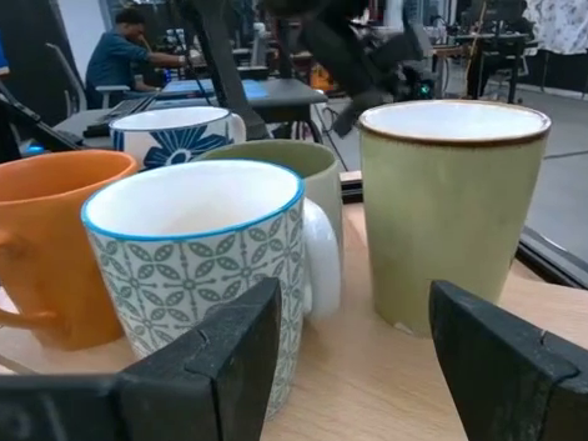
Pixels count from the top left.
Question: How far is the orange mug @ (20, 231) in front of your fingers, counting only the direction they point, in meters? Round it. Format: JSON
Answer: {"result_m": 0.07}

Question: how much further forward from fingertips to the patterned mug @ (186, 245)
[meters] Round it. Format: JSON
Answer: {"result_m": 0.02}

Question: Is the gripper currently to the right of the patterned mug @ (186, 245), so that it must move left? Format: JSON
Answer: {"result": true}

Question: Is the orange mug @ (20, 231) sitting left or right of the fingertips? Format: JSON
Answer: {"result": "left"}

